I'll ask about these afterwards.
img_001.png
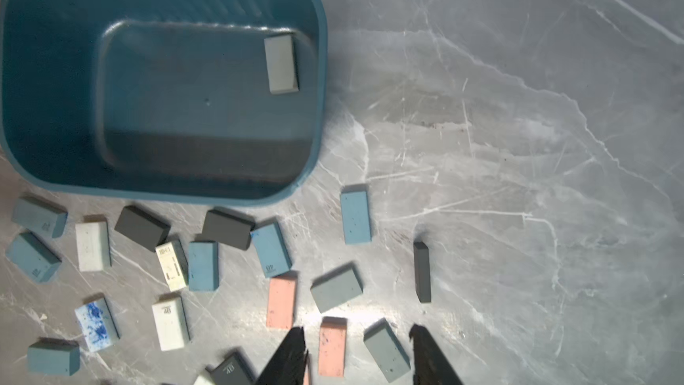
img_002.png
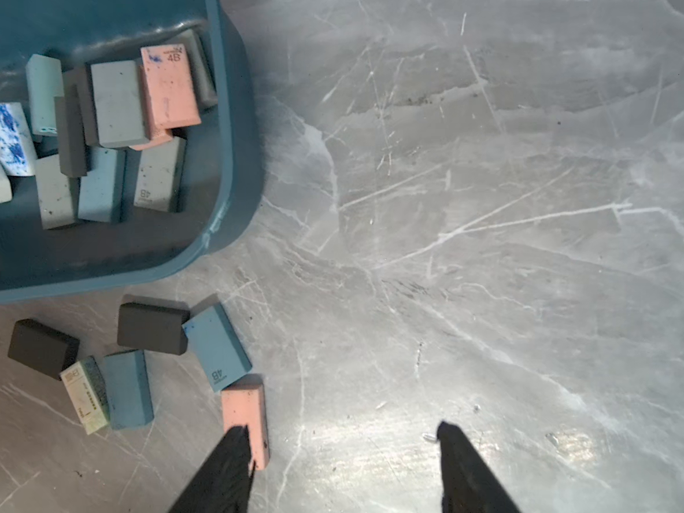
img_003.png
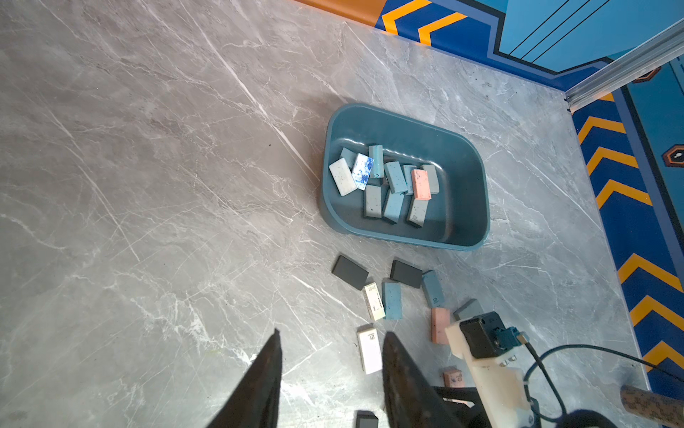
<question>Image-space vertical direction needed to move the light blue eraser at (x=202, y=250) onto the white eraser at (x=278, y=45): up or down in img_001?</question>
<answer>Up</answer>
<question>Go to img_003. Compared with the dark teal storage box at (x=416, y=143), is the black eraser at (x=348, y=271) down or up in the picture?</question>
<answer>Down</answer>
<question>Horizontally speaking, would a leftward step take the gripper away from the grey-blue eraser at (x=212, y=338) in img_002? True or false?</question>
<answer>False</answer>
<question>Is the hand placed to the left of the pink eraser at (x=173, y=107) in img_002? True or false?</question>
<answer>False</answer>
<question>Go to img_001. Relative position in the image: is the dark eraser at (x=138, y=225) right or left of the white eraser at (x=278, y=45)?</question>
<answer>Left</answer>
